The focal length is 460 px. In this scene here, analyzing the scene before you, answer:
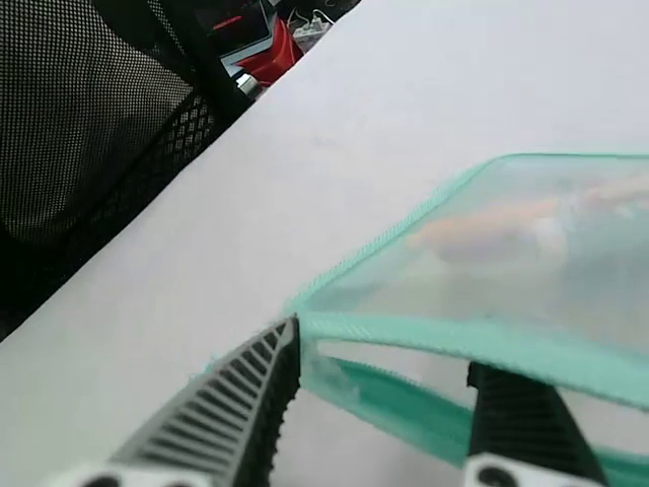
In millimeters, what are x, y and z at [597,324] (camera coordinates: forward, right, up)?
(173, 106, -32)

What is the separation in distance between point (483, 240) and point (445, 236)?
16mm

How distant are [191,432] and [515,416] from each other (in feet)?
0.174

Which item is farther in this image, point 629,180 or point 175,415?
point 629,180

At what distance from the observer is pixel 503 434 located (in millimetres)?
72

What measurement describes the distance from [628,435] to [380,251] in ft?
0.380

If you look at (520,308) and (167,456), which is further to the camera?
(520,308)

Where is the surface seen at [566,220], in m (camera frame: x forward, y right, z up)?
(0.192, 0.105, 0.007)

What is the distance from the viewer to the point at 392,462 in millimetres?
207

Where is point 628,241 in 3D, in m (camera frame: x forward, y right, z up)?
(0.180, 0.122, -0.001)

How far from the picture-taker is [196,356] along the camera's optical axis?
0.262 m

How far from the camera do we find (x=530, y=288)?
0.185 m

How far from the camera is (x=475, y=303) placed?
0.186 meters

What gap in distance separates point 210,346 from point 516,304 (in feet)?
0.537

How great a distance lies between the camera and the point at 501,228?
0.653 ft

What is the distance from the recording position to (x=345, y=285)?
8.18 inches

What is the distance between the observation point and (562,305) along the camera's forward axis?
179mm

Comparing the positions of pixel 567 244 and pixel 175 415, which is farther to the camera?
pixel 567 244

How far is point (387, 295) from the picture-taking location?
0.197 metres

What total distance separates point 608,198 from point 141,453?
195 mm
